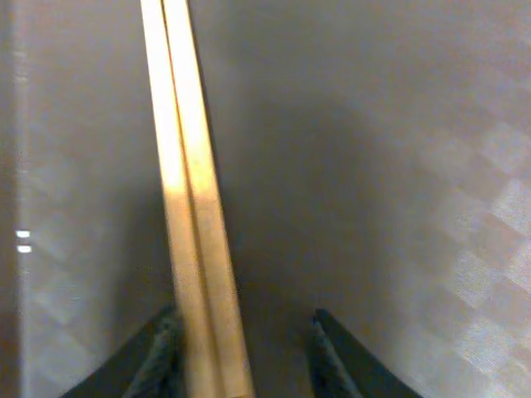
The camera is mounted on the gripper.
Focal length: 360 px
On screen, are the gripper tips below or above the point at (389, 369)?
above

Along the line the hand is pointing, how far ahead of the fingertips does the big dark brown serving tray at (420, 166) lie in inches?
approximately 1.1 inches

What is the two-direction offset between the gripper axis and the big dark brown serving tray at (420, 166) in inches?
right 2.0 inches, then up 1.4 inches

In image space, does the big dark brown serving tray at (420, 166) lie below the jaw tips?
no

